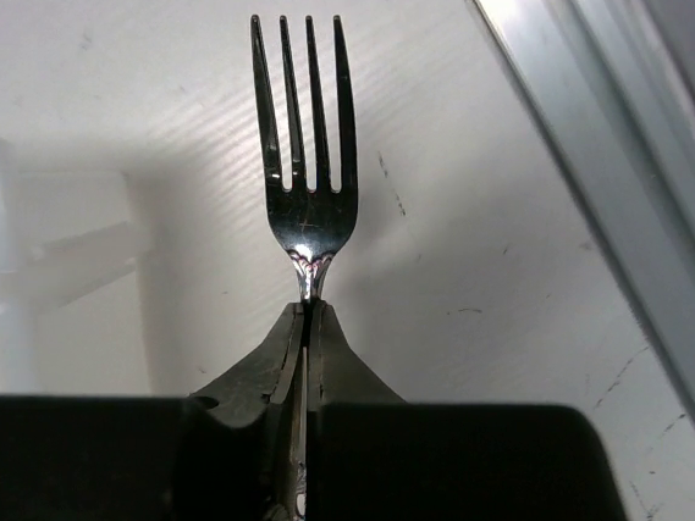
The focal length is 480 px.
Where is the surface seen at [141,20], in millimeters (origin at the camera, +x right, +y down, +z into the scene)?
(-76, -88, 172)

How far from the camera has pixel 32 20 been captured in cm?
17.3

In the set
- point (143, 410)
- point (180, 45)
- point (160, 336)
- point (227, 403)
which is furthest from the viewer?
point (160, 336)

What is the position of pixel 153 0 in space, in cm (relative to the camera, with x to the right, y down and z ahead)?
(-7.0, -9.4, 17.0)

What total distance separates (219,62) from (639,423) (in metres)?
0.216

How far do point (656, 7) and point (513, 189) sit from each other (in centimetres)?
7.9

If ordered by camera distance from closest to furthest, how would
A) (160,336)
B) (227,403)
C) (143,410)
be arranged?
(143,410) → (227,403) → (160,336)

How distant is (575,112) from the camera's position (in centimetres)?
18.0

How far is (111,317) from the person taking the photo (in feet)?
0.637

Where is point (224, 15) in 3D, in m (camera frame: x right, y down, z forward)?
(-0.044, -0.088, 0.170)

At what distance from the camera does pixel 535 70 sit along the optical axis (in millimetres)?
175

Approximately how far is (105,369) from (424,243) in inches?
5.63

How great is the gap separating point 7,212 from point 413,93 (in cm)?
13.1

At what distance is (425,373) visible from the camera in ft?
0.636

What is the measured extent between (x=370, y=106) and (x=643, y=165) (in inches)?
4.31

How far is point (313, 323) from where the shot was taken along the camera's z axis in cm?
12.5

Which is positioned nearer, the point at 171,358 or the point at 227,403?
the point at 227,403

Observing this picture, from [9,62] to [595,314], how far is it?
24.5 centimetres

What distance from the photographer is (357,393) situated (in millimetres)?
80

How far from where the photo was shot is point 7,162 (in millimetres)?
184

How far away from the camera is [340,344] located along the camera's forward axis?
0.108 metres
